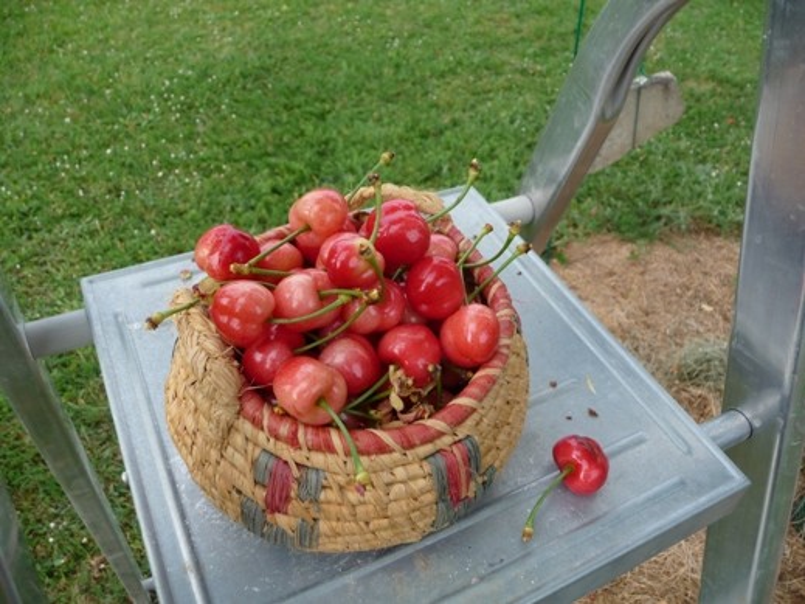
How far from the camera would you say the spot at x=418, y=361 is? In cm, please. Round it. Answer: Approx. 51 centimetres.
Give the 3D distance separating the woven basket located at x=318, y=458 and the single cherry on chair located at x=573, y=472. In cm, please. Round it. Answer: Approx. 13 centimetres.
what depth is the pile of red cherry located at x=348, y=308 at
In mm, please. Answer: Approx. 530 millimetres.
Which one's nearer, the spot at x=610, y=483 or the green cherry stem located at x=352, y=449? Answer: The green cherry stem located at x=352, y=449.
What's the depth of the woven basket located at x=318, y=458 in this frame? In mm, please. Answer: Approx. 489 millimetres.
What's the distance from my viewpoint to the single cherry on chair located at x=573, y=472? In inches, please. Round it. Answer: Approx. 22 inches.
